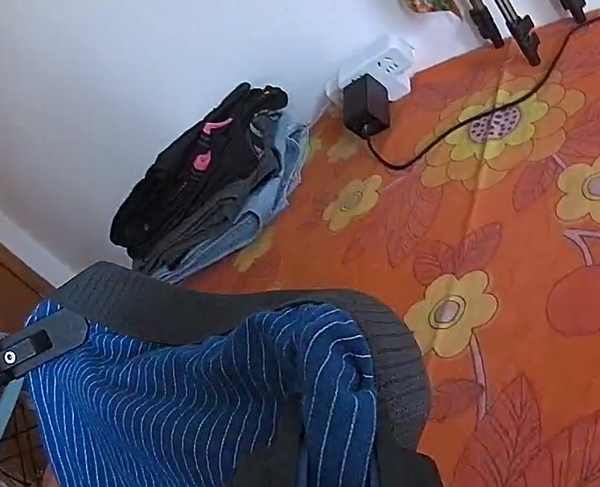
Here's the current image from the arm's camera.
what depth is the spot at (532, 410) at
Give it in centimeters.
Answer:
~21.8 centimeters
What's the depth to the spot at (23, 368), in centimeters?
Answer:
~18.3 centimeters
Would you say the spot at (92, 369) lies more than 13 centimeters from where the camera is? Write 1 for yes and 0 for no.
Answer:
1
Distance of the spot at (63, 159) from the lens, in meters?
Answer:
~1.157 meters
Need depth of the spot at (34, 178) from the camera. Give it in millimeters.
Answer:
~1316 millimeters
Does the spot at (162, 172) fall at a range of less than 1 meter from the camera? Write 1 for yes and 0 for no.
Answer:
1
